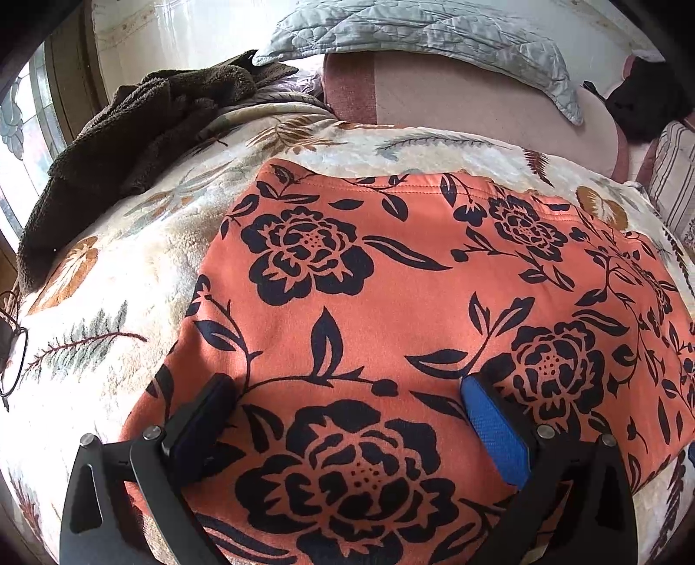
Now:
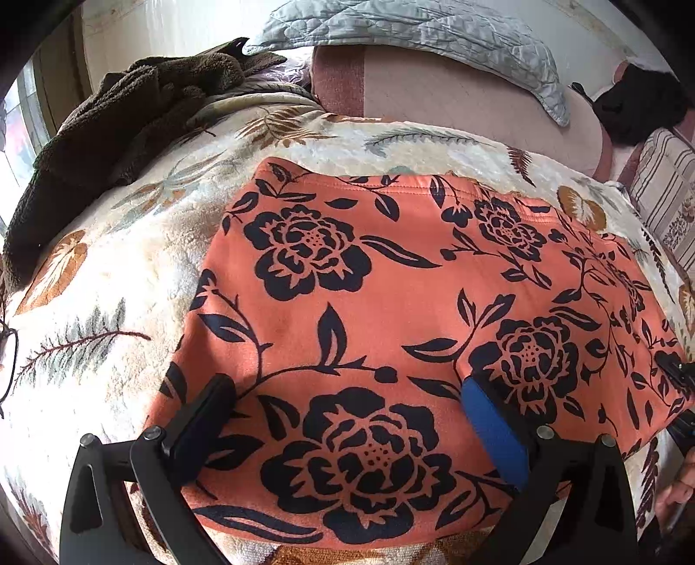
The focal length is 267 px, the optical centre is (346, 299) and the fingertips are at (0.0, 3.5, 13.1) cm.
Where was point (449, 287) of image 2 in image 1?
[460, 290]
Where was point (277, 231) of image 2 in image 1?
[275, 233]
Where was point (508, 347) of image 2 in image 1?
[523, 359]
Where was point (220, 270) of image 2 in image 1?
[214, 275]
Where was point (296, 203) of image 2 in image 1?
[298, 205]
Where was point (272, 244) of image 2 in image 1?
[269, 246]
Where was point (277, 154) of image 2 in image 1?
[287, 161]
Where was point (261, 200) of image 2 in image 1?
[261, 202]
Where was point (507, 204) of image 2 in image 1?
[524, 202]
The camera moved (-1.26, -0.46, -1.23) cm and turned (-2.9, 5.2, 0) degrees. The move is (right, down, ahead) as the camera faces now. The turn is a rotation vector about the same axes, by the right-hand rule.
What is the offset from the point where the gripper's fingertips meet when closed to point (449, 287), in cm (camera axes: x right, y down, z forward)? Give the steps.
Same point in image 1: (460, 290)
Lens distortion: small
Corrected for the turn = (460, 290) rotated by (2.9, -5.2, 0) degrees = (433, 277)
Disparity in x = 433 − 449 = -16 px
Pixels from centre = 433 − 346 = 87 px
Depth = (focal length × move right − pixels from centre × move ahead) / disparity = (267 × (-1.26) − 87 × (-1.23)) / (-16) = (-336.42 − (-107.01)) / (-16) = -229.41 / (-16) = 14.3 cm
Right of the camera ≈ 5.9 cm
Down from the camera ≈ -0.7 cm
Offset = (right, down, depth) − fingertips = (5.9, -0.7, 14.3) − (0.0, 3.5, 13.1) = (5.9, -4.2, 1.2) cm
Between the fingers? no
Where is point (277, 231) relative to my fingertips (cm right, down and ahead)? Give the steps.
Same point in image 1: (275, 233)
Lens distortion: small
Corrected for the turn = (275, 233) rotated by (2.9, -5.2, 0) degrees = (247, 216)
Disparity in x = 247 − 277 = -30 px
Pixels from centre = 247 − 346 = -99 px
Depth = (focal length × move right − pixels from centre × move ahead) / disparity = (267 × (-1.26) − (-99) × (-1.23)) / (-30) = (-336.42 − 121.77) / (-30) = -458.19 / (-30) = 15.3 cm
Right of the camera ≈ -4.1 cm
Down from the camera ≈ -4.1 cm
Offset = (right, down, depth) − fingertips = (-4.1, -4.1, 15.3) − (0.0, 3.5, 13.1) = (-4.1, -7.6, 2.2) cm
Between the fingers? no
